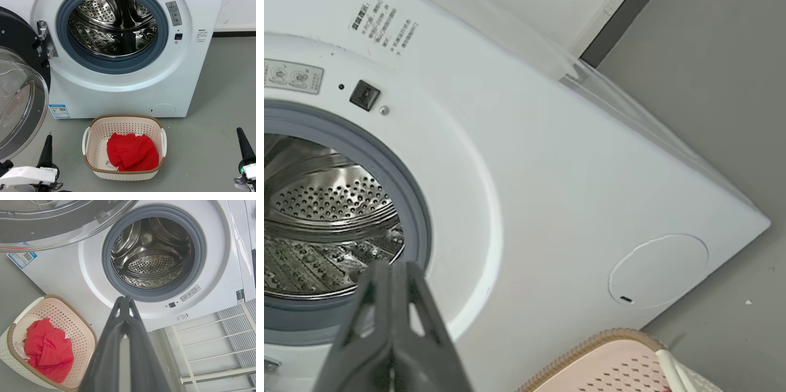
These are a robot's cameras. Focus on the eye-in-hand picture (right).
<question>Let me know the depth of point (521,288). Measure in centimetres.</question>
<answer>57.8 centimetres.</answer>
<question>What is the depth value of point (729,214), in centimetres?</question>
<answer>59.0 centimetres.</answer>
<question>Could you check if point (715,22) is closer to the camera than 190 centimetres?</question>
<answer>Yep.</answer>
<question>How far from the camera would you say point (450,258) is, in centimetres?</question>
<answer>54.9 centimetres.</answer>
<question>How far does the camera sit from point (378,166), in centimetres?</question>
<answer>46.5 centimetres.</answer>
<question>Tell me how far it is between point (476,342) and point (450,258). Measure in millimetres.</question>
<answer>136 millimetres.</answer>
